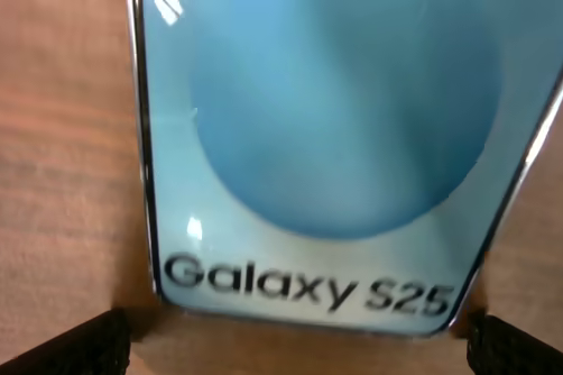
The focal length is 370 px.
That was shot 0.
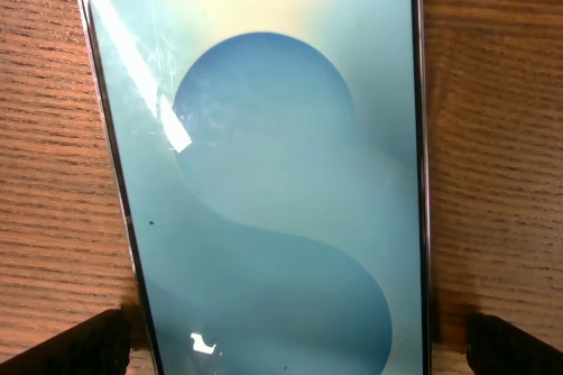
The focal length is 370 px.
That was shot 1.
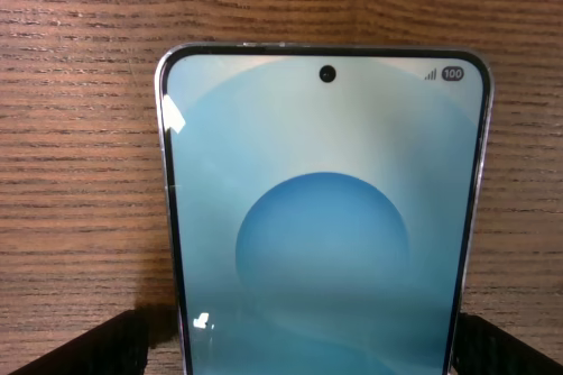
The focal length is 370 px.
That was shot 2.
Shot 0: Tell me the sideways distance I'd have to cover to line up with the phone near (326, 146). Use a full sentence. The lateral shift required before the jaws line up with the phone near (326, 146) is 5 mm to the right.
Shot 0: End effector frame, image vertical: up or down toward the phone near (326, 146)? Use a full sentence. Seen from the hand camera, aiming at the phone near (326, 146) calls for a shift up.
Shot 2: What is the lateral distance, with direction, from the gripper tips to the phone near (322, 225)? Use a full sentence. The side offset from the fingertips to the phone near (322, 225) works out to 5 mm to the right.
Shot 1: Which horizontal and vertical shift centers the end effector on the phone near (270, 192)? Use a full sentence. Getting the TCP in line with the phone near (270, 192) takes 7 mm to the left and 36 mm up.
